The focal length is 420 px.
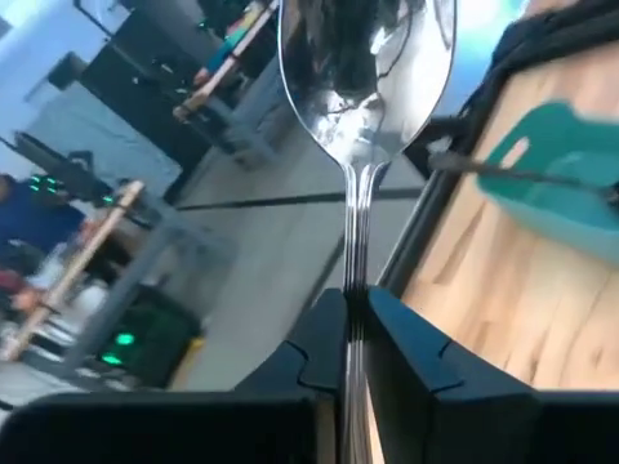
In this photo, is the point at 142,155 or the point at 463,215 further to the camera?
the point at 142,155

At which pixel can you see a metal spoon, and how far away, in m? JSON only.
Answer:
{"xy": [359, 77], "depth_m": 0.095}

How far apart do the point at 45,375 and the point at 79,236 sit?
89.7 centimetres

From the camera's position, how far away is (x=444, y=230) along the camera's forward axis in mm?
430

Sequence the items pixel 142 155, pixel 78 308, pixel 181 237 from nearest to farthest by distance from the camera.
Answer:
pixel 78 308 < pixel 181 237 < pixel 142 155

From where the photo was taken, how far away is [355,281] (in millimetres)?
100

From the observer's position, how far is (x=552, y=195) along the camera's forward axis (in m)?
0.35

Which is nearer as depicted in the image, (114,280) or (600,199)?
(600,199)

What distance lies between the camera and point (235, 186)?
423.8 cm

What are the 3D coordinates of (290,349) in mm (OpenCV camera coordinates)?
(-3, 20, 71)

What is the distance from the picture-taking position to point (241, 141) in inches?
150.16

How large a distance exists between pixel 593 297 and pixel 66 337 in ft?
9.37

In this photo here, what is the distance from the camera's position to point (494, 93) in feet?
1.61

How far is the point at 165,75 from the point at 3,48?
1.13 meters

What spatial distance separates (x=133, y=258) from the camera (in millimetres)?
2828

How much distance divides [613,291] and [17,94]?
12.711 feet

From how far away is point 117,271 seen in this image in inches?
109.97

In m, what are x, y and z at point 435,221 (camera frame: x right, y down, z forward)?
(0.134, -0.012, 0.443)
